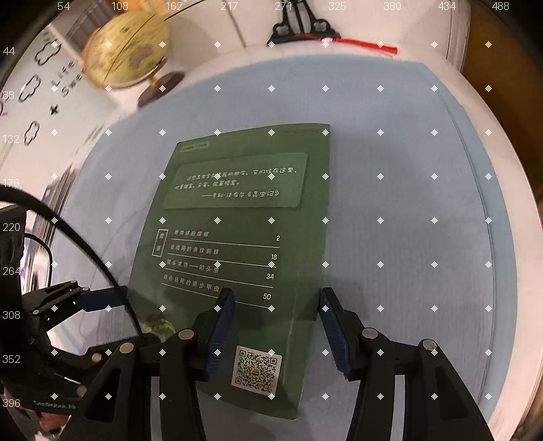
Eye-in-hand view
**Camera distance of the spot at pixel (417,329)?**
102 mm

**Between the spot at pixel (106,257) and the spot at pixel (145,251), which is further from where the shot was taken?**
the spot at pixel (106,257)

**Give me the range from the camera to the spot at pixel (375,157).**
147 mm

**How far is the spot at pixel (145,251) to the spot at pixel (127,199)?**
104 mm

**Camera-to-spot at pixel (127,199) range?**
216 mm

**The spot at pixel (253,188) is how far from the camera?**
157 mm

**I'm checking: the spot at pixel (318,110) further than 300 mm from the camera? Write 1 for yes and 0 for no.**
0

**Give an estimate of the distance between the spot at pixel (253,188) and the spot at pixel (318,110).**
112 mm

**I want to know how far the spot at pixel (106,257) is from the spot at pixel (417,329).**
314 mm

